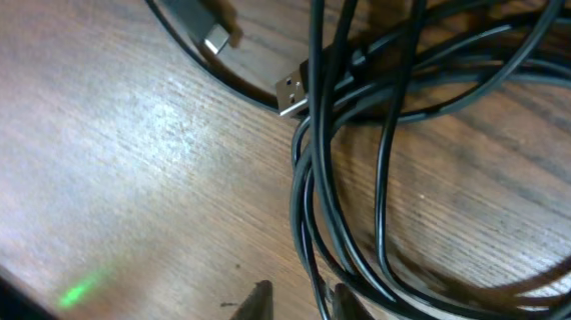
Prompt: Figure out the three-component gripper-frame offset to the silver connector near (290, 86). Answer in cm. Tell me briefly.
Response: Move 0.6 centimeters to the left, 5.4 centimeters up and 4.3 centimeters forward.

